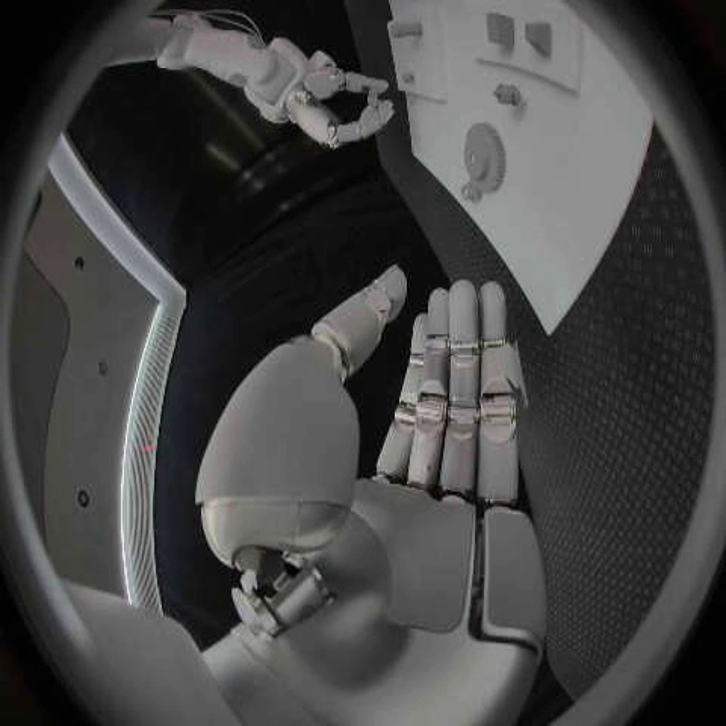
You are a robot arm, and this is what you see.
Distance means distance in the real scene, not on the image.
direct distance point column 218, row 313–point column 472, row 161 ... 1.522 m
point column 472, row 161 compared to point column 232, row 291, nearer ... point column 472, row 161
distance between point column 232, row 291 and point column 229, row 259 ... 0.333 m
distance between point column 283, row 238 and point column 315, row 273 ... 0.442 m
